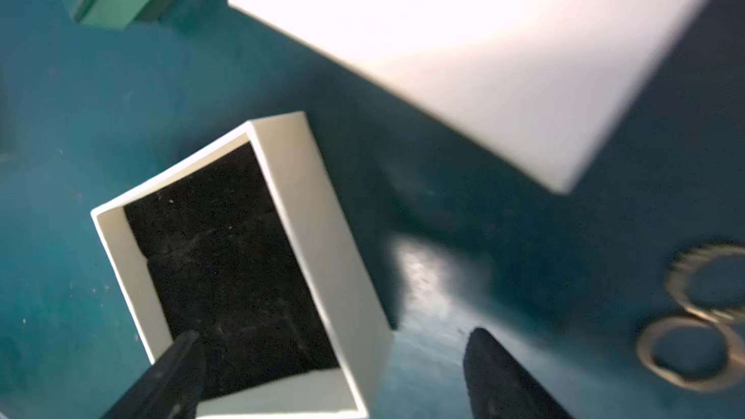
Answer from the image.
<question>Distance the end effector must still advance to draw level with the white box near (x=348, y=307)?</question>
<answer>1.3 centimeters</answer>
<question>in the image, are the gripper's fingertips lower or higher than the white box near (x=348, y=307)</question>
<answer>lower</answer>
